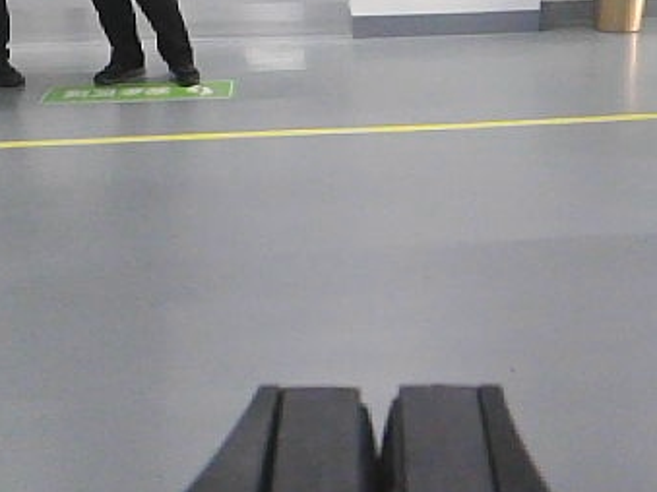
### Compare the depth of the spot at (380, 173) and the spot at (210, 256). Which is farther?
The spot at (380, 173)

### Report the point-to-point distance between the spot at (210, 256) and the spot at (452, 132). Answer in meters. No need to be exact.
1.2 m

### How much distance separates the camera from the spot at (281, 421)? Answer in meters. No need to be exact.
0.1 m

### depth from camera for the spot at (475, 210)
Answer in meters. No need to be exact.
2.6 m

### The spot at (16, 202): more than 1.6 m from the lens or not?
Yes

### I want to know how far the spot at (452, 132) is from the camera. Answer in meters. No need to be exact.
3.2 m

